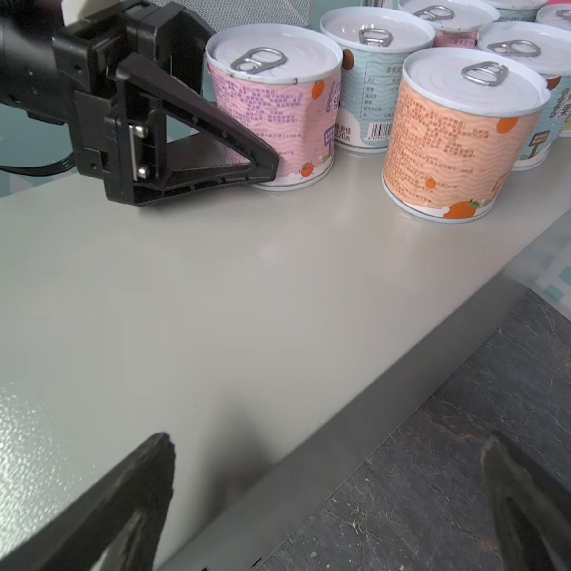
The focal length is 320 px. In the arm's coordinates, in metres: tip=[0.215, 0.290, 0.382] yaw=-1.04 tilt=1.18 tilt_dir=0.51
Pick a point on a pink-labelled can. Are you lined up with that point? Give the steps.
Pink-labelled can: at (273, 64)
Spot straight below the gripper: (307, 540)
Gap right in the image: about -0.027 m
Gap up in the image: about 0.159 m
Image right, in the arm's axes = (cos(yaw), sin(yaw)) = (cos(-1.04), sin(-1.04)) = (0.506, -0.862)
Image up, in the arm's axes = (-sin(yaw), cos(yaw)) = (0.862, 0.506)
Move = gap right * image right + gap up * image up = -0.027 * (0.506, -0.862) + 0.159 * (0.862, 0.506) = (0.123, 0.104) m
Target = tip + move = (0.215, 0.290) + (0.123, 0.104) = (0.338, 0.394) m
Distance to move = sqrt(0.123^2 + 0.104^2) = 0.161 m
Lined up (within 0.02 m)? 0.161 >= 0.02, so no
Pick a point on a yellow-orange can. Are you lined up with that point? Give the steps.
Yellow-orange can: at (473, 100)
Spot straight below the gripper: (307, 540)
Gap right in the image: about 0.071 m
Gap up in the image: about 0.137 m
Image right, in the arm's axes = (cos(yaw), sin(yaw)) = (cos(-1.04), sin(-1.04)) = (0.506, -0.862)
Image up, in the arm's axes = (-sin(yaw), cos(yaw)) = (0.862, 0.506)
Move = gap right * image right + gap up * image up = 0.071 * (0.506, -0.862) + 0.137 * (0.862, 0.506) = (0.154, 0.008) m
Target = tip + move = (0.215, 0.290) + (0.154, 0.008) = (0.369, 0.298) m
Distance to move = sqrt(0.154^2 + 0.008^2) = 0.154 m
Lined up (within 0.02 m)? 0.154 >= 0.02, so no
